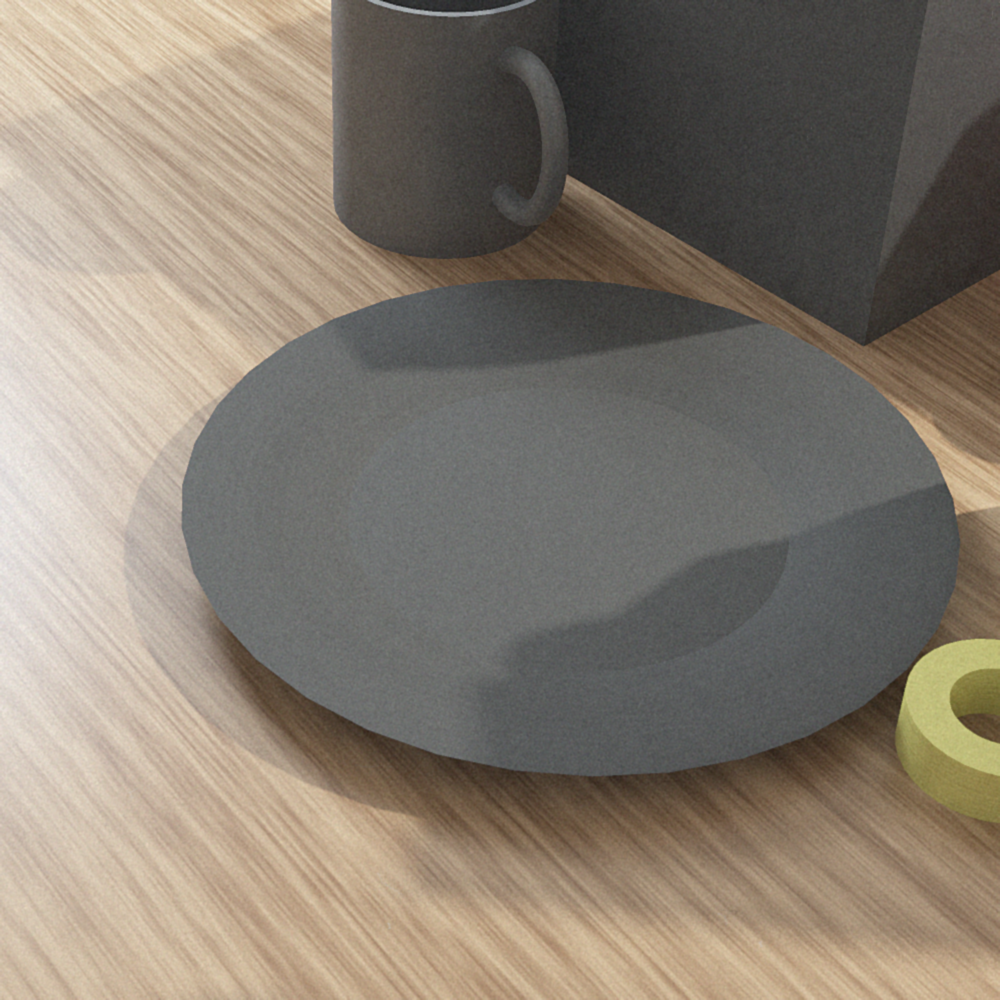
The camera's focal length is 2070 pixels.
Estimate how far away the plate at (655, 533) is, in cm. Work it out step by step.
Real size ≈ 25.0 cm
Edges: (182, 497), (958, 556)
Size in pixels = √((958 − 182)² + (556 − 497)²) = 778 px
Distance = focal length × real size ÷ size in pixels = 2070 × 25.0 ÷ 778 = 66.5 cm
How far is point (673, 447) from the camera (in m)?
0.720
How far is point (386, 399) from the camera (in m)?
0.728
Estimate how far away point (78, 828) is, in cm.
58.0
